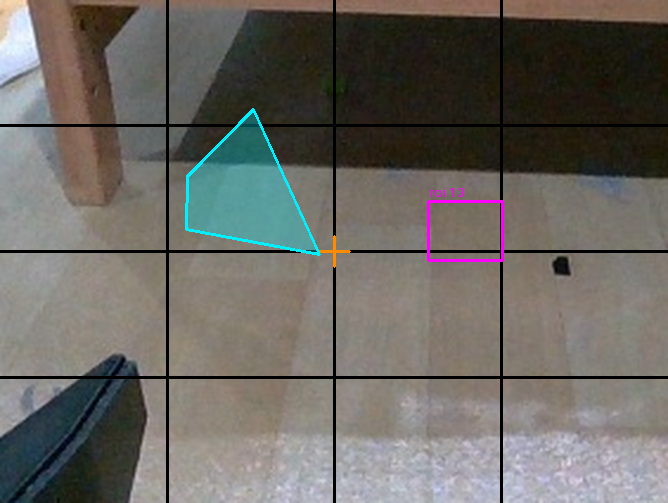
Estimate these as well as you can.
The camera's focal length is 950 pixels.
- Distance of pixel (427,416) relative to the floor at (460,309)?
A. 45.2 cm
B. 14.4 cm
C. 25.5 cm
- B. 14.4 cm
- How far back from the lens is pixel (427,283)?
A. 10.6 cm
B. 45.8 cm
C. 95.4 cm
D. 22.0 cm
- C. 95.4 cm
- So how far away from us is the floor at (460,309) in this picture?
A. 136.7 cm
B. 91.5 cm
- B. 91.5 cm
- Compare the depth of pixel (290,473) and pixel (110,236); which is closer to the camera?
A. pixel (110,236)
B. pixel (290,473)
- B. pixel (290,473)
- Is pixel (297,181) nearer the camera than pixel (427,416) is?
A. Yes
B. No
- B. No
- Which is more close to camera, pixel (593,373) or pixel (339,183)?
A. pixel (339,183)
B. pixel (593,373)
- B. pixel (593,373)
